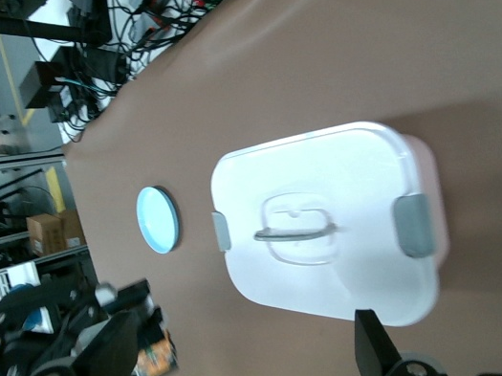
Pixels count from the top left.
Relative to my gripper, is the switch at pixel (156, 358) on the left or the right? Left
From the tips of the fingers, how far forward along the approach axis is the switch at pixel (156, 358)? 12.0 cm
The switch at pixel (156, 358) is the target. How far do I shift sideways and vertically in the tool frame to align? Left 7.9 cm / down 9.5 cm
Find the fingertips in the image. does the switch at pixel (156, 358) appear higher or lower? Lower
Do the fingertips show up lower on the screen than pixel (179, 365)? No
